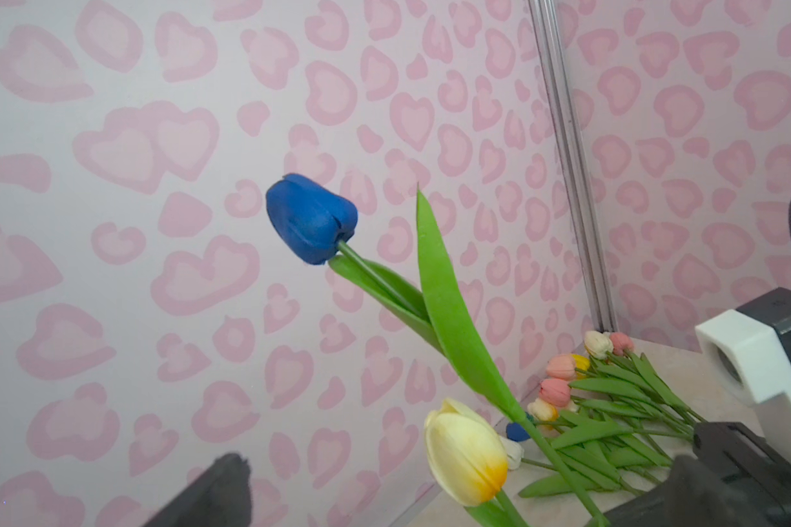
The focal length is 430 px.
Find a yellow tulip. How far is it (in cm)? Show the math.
Location: (465, 453)
Endpoints: (426, 417), (499, 489)
Size in the image = sqrt((499 - 426)**2 + (489 - 417)**2) = 103 px
Real size ~ 4.4 cm
Distance = focal length * real size / size in the image = 430 * 4.4 / 103 = 18.4 cm
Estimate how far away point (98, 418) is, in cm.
39.5
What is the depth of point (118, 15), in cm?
40.7
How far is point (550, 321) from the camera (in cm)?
78.2
